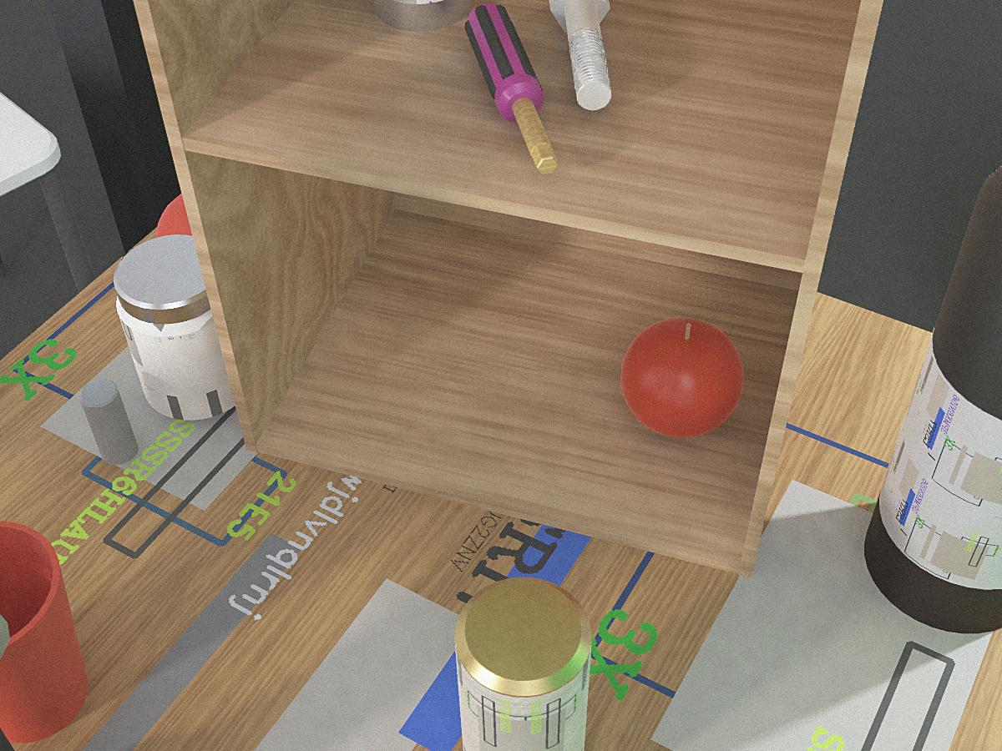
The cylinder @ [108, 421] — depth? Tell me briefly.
The depth at the cylinder @ [108, 421] is 69.3 centimeters.
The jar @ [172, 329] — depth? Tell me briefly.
The depth at the jar @ [172, 329] is 68.5 centimeters.
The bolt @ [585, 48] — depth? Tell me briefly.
The depth at the bolt @ [585, 48] is 57.3 centimeters.
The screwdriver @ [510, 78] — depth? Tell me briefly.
The depth at the screwdriver @ [510, 78] is 55.6 centimeters.
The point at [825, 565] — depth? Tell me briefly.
The depth at the point at [825, 565] is 66.7 centimeters.
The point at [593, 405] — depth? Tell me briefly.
The depth at the point at [593, 405] is 73.7 centimeters.
